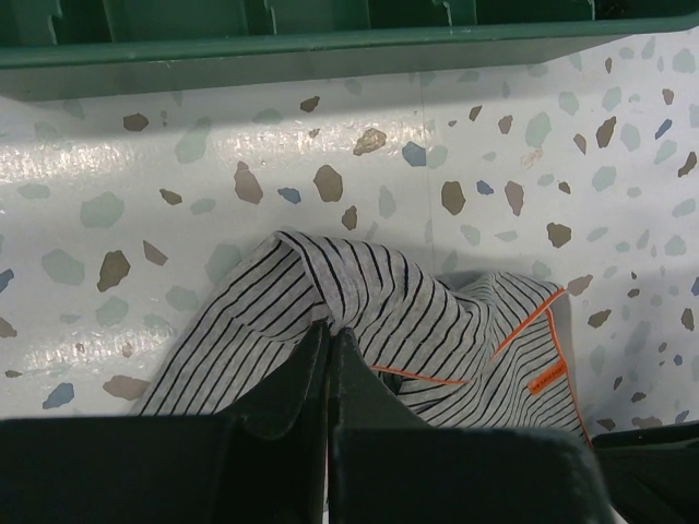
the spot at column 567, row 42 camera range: 17 centimetres
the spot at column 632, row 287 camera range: 29 centimetres
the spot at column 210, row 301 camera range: 21 centimetres
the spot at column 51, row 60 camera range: 11 centimetres
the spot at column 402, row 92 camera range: 22 centimetres
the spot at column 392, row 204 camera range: 23 centimetres
